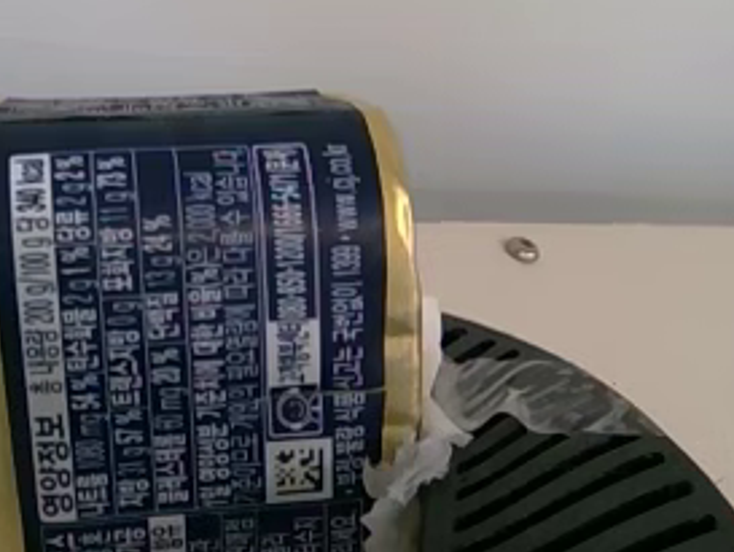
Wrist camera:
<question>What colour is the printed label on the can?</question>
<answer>The label is dark blue.</answer>
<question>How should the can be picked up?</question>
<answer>Grip it firmly around its sides.</answer>
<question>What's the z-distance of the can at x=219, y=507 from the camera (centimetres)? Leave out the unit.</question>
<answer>10.2</answer>
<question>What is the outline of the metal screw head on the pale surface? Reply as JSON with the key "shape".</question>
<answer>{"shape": "round"}</answer>
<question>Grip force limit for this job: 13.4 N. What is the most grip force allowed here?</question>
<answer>The grip force limit is 13.4 N.</answer>
